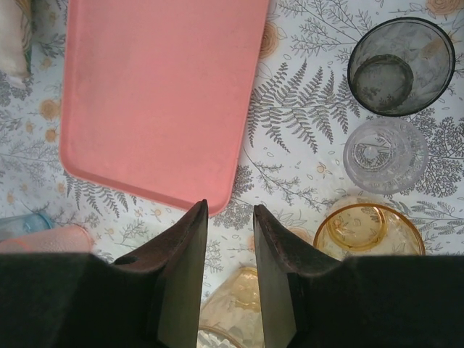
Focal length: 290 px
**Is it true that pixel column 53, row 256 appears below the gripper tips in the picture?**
yes

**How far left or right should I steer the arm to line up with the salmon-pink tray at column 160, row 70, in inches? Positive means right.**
-3.6

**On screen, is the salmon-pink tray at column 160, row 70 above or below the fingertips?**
above

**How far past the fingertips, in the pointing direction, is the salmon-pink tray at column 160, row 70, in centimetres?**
24.6

